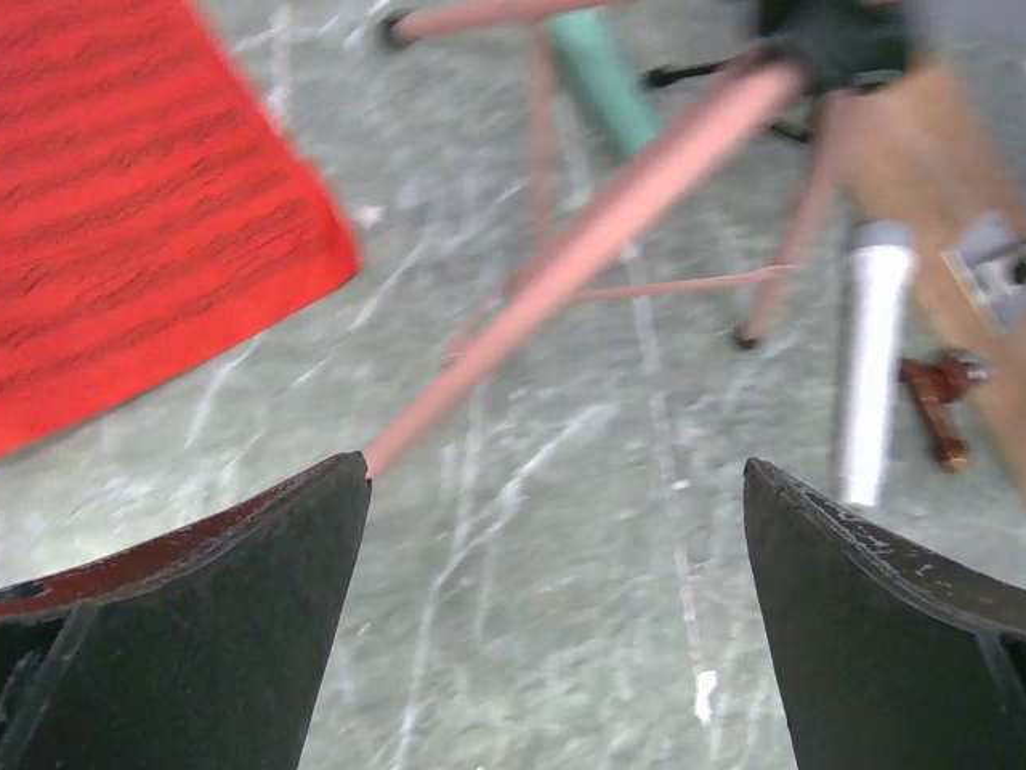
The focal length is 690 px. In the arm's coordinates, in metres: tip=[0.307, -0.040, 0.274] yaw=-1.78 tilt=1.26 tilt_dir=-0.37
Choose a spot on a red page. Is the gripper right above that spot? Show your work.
Red page: at (121, 223)
Spot straight below the gripper: (353, 560)
Gap right in the image ≈ -0.136 m
Gap up in the image ≈ 0.157 m
Image right, in the arm's axes = (cos(yaw), sin(yaw)) = (cos(-1.78), sin(-1.78)) = (-0.208, -0.978)
Image up, in the arm's axes = (-sin(yaw), cos(yaw)) = (0.978, -0.208)
Move = gap right * image right + gap up * image up = -0.136 * (-0.208, -0.978) + 0.157 * (0.978, -0.208) = (0.182, 0.100) m
Goal = tip + move = (0.307, -0.040) + (0.182, 0.100) = (0.489, 0.060) m
Distance to move = sqrt(0.182^2 + 0.100^2) = 0.208 m
Lined up (within 0.02 m)? 0.208 >= 0.02, so no
